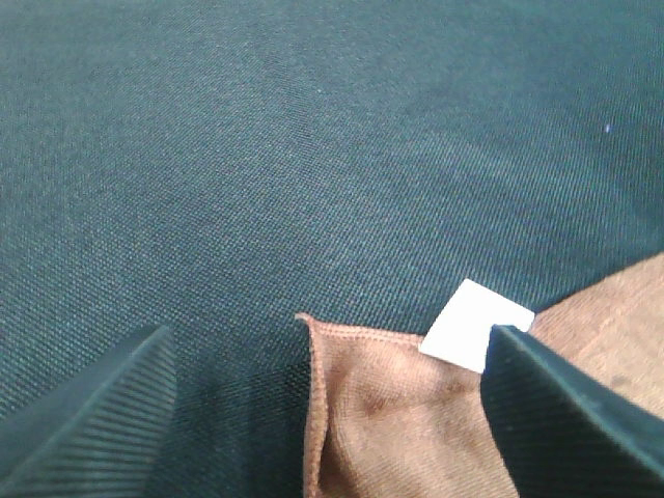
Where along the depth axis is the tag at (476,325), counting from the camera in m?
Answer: 0.191 meters
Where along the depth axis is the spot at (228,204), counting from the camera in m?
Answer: 0.205 meters
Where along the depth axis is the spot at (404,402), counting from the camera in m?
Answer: 0.167 meters
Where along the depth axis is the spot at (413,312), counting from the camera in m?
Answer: 0.194 meters
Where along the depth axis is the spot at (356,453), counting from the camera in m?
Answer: 0.153 meters
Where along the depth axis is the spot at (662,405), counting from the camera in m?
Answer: 0.179 meters
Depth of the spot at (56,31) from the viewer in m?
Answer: 0.253 meters
